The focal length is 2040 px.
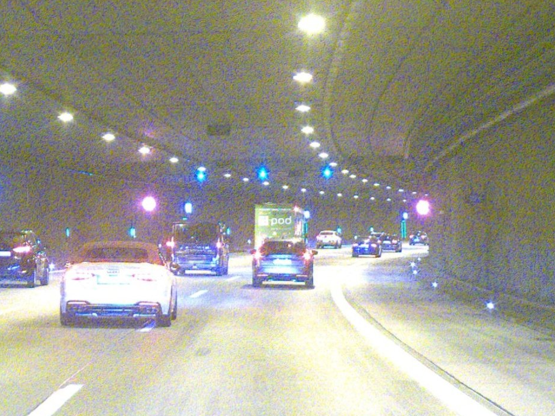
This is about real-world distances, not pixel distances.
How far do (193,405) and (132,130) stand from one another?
50.2 metres

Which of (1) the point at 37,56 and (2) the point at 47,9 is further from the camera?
(1) the point at 37,56

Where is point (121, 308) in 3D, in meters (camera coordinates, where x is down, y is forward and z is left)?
(1.55, 31.73, 2.42)

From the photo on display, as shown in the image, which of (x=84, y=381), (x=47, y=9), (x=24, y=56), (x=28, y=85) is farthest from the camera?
(x=28, y=85)

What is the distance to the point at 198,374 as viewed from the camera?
2200 cm

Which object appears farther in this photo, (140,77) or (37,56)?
(140,77)

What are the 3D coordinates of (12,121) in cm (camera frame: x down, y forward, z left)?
(-265, 6275, 814)

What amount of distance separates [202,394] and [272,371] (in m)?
3.28

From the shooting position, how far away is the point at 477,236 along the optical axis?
61.5m

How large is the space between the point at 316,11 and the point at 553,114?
30.5 ft

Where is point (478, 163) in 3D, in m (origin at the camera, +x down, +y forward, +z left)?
(-1.29, 60.07, -5.90)

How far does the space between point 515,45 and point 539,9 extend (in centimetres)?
500

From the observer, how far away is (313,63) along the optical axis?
143 ft

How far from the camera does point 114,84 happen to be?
159ft

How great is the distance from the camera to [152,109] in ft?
191

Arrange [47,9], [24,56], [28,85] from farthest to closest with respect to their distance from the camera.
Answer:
[28,85]
[24,56]
[47,9]

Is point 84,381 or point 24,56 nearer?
point 84,381

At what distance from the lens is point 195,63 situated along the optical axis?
42875mm

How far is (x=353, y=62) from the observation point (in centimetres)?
4193

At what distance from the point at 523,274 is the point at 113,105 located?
14615 millimetres

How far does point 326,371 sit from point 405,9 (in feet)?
38.9

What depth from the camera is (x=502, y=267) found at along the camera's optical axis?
53.4 meters

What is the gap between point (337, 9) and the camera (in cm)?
3295
